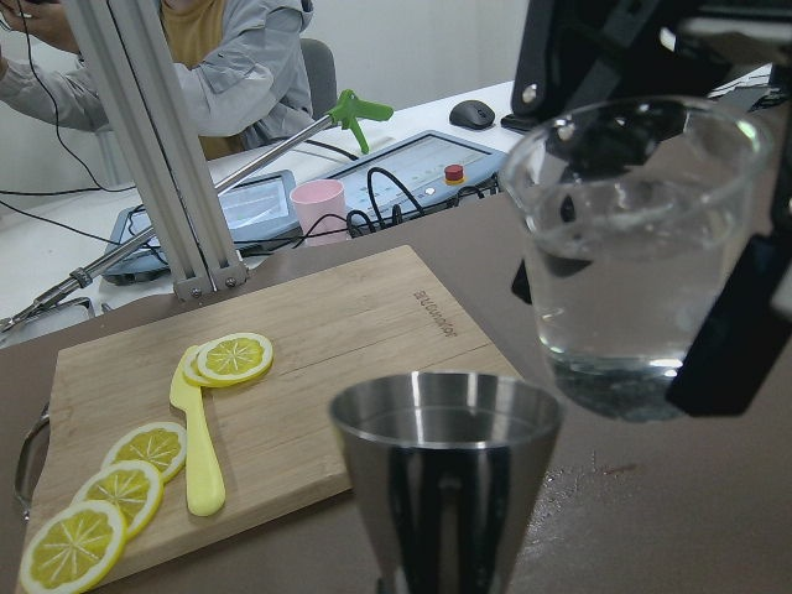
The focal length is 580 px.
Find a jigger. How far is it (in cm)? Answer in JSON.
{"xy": [447, 451], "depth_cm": 10.0}
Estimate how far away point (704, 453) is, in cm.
34.9
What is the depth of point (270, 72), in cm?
110.3
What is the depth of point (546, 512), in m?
0.332
